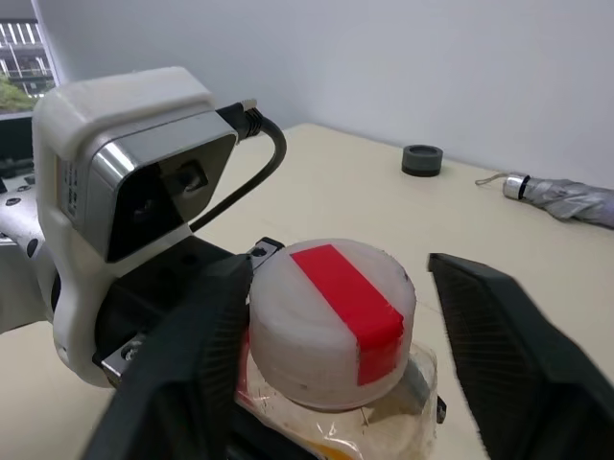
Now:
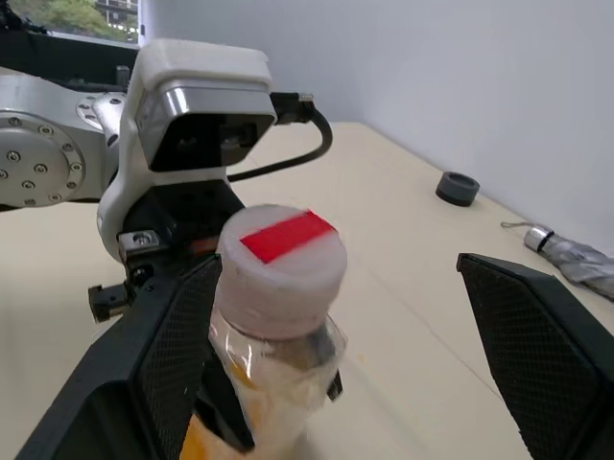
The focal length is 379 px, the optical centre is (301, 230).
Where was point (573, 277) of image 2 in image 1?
[561, 214]
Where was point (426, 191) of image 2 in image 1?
[392, 171]
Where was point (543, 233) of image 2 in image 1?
[519, 180]
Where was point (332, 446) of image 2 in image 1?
out of view
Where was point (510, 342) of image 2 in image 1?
on the gripper
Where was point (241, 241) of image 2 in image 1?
moved
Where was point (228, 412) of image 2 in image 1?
out of view
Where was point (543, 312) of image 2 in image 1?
on the gripper
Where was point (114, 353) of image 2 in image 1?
on the gripper
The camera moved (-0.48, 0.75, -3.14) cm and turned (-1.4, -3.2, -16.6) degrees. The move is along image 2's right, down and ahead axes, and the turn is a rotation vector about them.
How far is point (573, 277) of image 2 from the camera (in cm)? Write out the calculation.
Same point in image 1: (561, 214)
Lens distortion: small
With the camera's turn undone = (561, 214) rotated by (1.4, 3.2, 16.6) degrees = (588, 285)
Parallax in x = 588 - 573 = 15 px
Pixels from centre = 588 - 301 = 287 px
Depth = (focal length * move right - pixels from centre * move ahead) / parallax = (379 * (-0.48) - 287 * (-3.14)) / 15 = (-181.92 - (-901.18)) / 15 = 719.26 / 15 = 48.0 cm
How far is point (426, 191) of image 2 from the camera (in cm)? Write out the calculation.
Same point in image 1: (392, 171)
Lens distortion: small
With the camera's turn undone = (392, 171) rotated by (1.4, 3.2, 16.6) degrees = (430, 193)
Parallax in x = 430 - 426 = 4 px, too small to triangulate
Estimated depth ~ 65.5 cm
